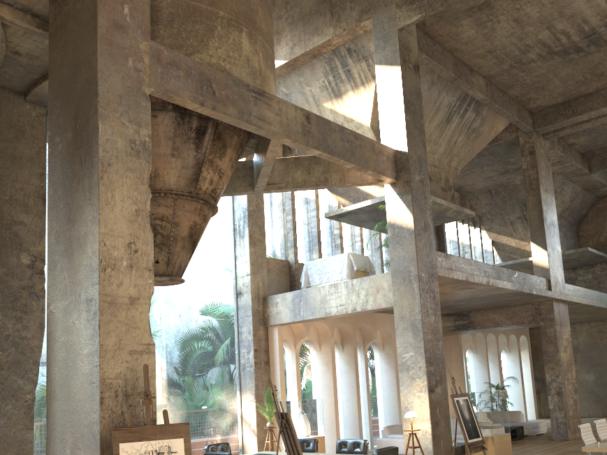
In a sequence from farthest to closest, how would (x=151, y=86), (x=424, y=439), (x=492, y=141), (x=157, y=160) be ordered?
(x=492, y=141) > (x=424, y=439) > (x=157, y=160) > (x=151, y=86)

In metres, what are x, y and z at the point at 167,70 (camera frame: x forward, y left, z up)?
(8.36, 1.78, 2.04)

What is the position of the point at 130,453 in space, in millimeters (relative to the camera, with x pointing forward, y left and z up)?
(5326, 1554, -2024)

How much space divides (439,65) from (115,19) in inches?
360

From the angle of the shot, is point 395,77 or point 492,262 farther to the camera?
point 492,262

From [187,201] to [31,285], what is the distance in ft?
8.60

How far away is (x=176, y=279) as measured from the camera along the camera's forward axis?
9948mm

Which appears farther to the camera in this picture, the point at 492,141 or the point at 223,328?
the point at 223,328

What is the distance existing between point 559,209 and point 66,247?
21.4 m

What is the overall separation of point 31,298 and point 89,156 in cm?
358

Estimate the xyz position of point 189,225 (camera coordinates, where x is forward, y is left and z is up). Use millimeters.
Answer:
(9889, 1817, 31)

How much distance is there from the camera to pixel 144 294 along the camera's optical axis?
627 centimetres

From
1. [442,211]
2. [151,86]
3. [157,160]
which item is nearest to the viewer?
[151,86]

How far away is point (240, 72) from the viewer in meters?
9.54

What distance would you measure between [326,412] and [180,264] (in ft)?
24.4

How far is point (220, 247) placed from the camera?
61566 mm

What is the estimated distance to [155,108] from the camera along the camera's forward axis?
9.28 m

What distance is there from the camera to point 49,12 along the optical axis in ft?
24.5

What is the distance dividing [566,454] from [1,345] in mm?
11663

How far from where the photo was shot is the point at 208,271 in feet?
193

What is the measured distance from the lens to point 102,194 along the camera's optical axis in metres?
6.18

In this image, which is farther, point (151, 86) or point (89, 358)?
point (151, 86)

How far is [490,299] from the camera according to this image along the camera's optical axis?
52.9 feet
